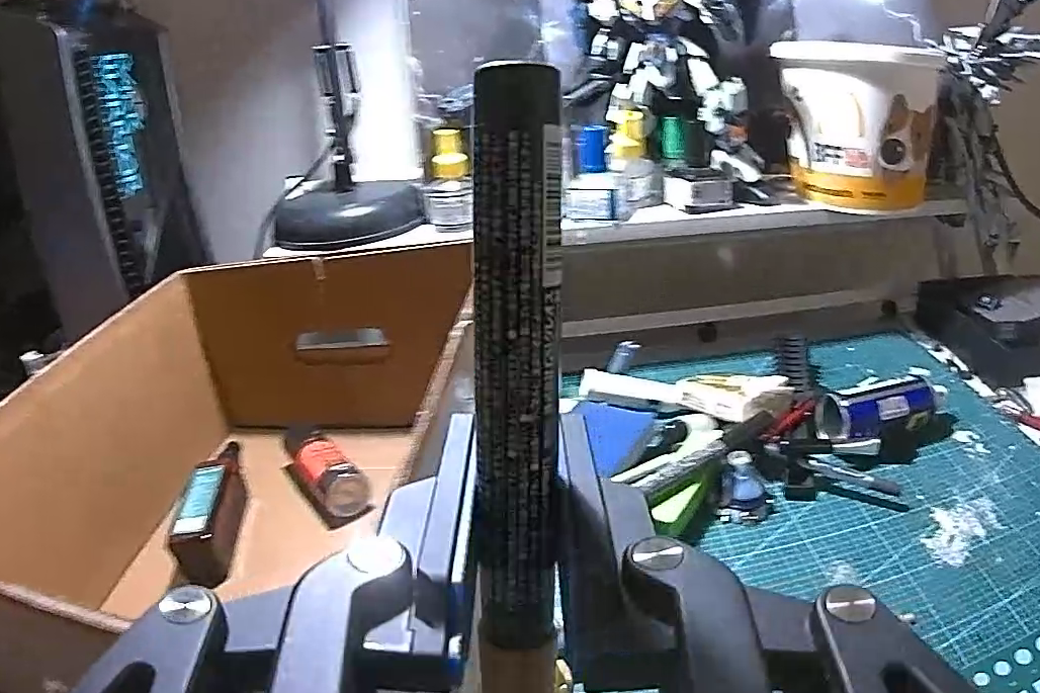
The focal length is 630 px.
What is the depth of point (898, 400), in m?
0.394
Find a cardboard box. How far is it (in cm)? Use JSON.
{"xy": [139, 409], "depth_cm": 38.6}
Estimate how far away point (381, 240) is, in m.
0.519
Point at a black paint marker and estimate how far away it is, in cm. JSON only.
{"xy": [518, 308], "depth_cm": 9.0}
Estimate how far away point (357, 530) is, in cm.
37.6
